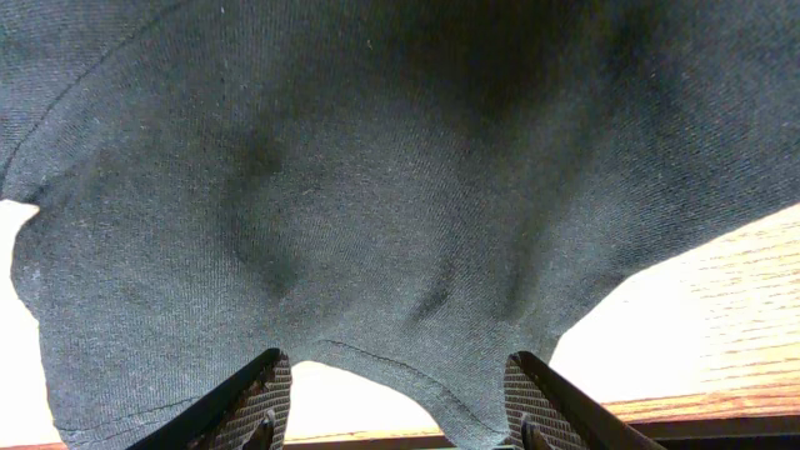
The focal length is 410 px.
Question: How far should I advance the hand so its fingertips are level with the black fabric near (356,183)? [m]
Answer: approx. 0.019 m

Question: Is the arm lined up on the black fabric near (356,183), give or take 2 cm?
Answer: no

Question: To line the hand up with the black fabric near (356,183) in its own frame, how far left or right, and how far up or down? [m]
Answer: left by 0.009 m, up by 0.040 m

